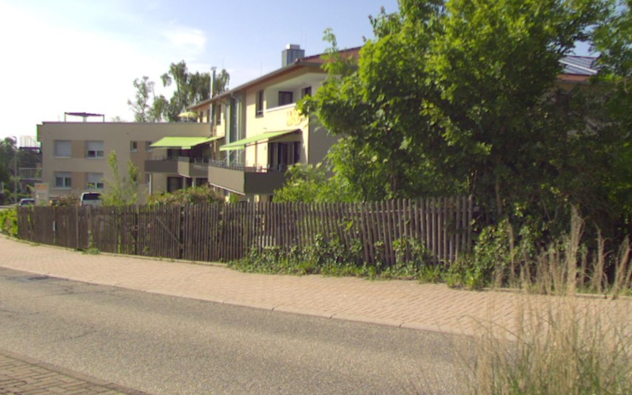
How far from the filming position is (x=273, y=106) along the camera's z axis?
3919 cm

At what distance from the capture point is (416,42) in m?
9.87

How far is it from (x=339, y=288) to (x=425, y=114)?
112 inches

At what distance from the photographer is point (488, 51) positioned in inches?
329

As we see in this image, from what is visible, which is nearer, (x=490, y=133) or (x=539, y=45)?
(x=539, y=45)

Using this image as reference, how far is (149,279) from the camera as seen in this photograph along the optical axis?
12.0 m

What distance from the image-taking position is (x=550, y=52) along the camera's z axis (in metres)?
9.57

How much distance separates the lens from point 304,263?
11.7m

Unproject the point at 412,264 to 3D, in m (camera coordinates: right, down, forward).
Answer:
(1.50, 1.01, 10.25)

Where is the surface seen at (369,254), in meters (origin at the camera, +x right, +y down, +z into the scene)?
(0.88, 0.91, 10.86)

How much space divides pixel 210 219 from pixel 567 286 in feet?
24.5

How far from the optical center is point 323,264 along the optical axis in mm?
11497

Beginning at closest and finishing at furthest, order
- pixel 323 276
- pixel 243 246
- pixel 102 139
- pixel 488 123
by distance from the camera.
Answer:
1. pixel 488 123
2. pixel 323 276
3. pixel 243 246
4. pixel 102 139

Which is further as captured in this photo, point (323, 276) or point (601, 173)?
point (323, 276)

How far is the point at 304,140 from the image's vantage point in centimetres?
3178

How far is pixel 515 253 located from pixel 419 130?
7.20ft

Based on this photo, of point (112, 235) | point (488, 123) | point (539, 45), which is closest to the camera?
point (539, 45)

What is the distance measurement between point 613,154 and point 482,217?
6.90 ft

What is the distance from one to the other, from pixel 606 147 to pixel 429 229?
279 centimetres

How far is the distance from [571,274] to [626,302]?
59.5 inches

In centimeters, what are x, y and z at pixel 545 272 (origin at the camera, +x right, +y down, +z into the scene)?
(317, 101, 909)

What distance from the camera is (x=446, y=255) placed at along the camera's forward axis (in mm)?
9868

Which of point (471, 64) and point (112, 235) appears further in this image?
point (112, 235)
